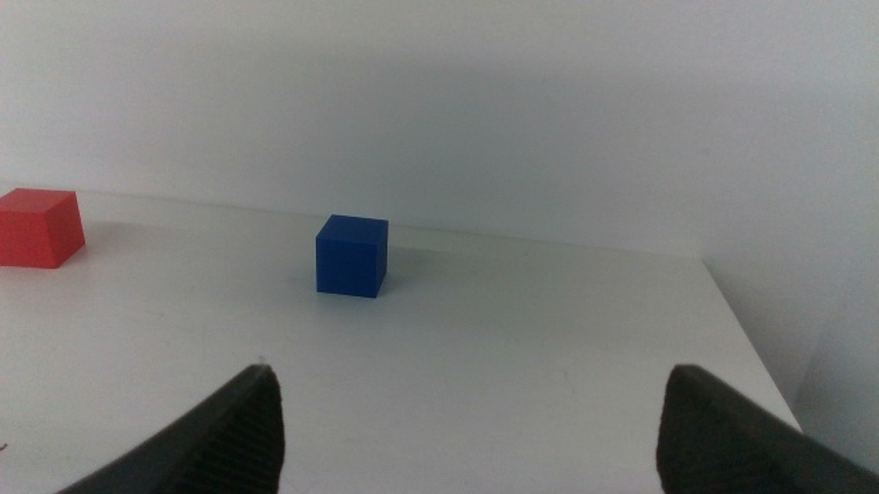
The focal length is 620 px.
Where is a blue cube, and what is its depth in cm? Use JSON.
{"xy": [352, 257], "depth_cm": 50.0}
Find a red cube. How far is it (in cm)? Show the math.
Pixel: (39, 228)
Endpoints: (42, 190), (42, 268)
Size in the image = 268 - 190 = 78 px
Physical size ~ 6.9 cm
Distance from the camera = focal length * physical size / size in the image = 620 * 6.9 / 78 = 54.8 cm
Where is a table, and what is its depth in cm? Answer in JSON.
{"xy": [604, 343], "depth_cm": 48.3}
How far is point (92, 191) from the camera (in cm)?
69.2
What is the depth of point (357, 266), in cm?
50.4
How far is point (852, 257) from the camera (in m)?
0.63
